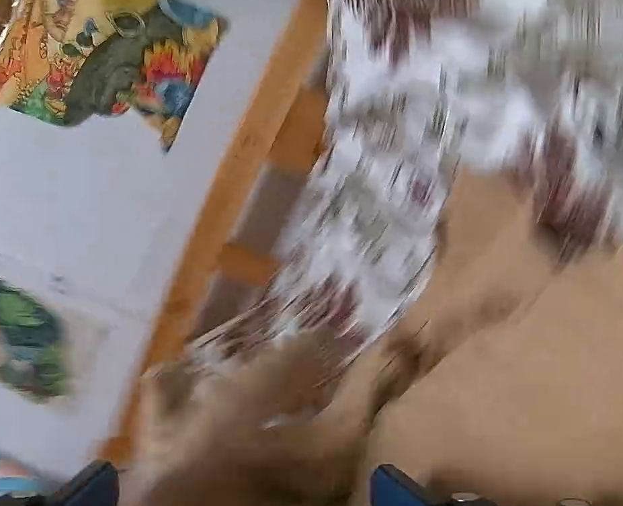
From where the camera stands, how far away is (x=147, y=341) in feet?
2.66

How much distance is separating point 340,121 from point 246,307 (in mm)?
346

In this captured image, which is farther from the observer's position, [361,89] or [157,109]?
[157,109]

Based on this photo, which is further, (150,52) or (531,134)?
(150,52)

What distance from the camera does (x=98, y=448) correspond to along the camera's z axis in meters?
0.96

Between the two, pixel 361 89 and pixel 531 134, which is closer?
pixel 531 134

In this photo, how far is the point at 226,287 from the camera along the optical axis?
77.6cm

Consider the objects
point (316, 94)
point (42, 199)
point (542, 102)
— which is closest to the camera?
point (542, 102)

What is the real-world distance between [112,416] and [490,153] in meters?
0.91

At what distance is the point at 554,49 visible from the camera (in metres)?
0.26

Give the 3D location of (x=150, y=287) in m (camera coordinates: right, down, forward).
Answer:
(-0.281, 0.056, 0.836)

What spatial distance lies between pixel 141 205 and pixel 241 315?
0.25 meters

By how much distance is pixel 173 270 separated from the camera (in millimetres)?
824

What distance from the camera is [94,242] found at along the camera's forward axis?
81.2cm

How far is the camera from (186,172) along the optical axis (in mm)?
767

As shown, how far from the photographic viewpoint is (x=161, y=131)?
74.6cm

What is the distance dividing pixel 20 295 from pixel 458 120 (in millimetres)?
840

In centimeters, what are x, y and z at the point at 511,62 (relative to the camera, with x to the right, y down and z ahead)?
(14.1, -13.7, 31.0)

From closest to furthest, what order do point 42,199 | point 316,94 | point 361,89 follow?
point 361,89 → point 316,94 → point 42,199

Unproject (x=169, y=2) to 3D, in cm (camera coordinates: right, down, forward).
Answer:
(-19.9, -39.8, 67.4)

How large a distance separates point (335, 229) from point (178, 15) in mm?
429

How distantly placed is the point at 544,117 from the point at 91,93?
2.273ft

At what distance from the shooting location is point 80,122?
0.74 meters
